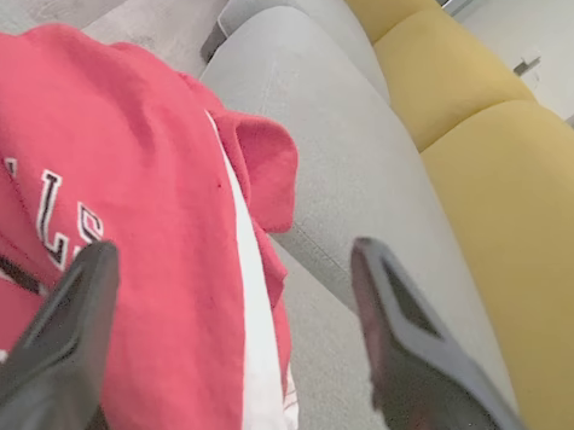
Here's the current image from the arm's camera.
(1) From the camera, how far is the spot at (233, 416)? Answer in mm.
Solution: It's roughly 154 mm from the lens.
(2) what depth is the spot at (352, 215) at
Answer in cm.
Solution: The depth is 71.0 cm.
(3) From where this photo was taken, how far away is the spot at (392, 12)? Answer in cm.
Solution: About 269.3 cm.
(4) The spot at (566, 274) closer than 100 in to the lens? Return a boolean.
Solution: True
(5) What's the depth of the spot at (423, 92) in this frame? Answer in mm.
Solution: Maybe 1936 mm.
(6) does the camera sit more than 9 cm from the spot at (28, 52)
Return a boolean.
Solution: True
